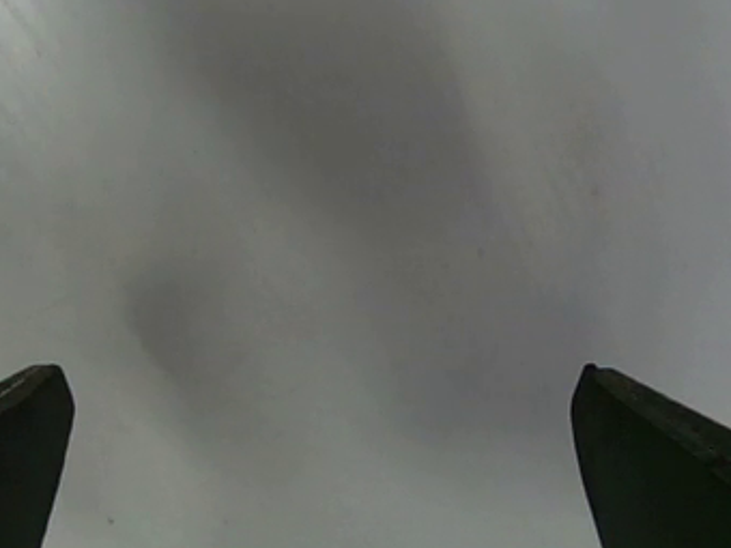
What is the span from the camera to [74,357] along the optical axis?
0.580ft

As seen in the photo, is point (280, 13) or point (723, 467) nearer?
point (723, 467)

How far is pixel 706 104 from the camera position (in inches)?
6.54

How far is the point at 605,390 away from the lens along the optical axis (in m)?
0.134

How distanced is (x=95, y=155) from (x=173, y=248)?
0.024 meters

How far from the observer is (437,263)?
176 mm

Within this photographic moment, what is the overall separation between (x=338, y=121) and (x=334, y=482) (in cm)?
9.0

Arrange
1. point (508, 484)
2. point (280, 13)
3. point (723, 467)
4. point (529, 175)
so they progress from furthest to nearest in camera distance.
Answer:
point (508, 484), point (529, 175), point (280, 13), point (723, 467)

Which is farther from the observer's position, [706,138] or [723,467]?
[706,138]

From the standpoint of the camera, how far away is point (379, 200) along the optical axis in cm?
16.7

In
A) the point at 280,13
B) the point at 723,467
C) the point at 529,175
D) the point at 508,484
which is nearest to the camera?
the point at 723,467

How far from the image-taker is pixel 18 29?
0.466ft

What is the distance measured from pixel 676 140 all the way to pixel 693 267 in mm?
31

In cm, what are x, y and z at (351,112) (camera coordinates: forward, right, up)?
(15.8, -0.3, 3.0)

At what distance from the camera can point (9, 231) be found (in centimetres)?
16.0

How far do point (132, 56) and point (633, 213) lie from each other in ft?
0.339

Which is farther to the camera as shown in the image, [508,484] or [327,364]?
[508,484]

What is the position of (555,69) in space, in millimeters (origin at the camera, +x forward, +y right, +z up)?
(159, 35, 38)

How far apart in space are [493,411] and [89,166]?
10.5 centimetres

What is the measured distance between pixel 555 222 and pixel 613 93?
2.8cm

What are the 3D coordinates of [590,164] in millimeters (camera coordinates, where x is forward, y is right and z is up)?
(170, 44, 22)

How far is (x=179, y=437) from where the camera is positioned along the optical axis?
0.191 m

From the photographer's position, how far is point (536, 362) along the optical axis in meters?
0.192
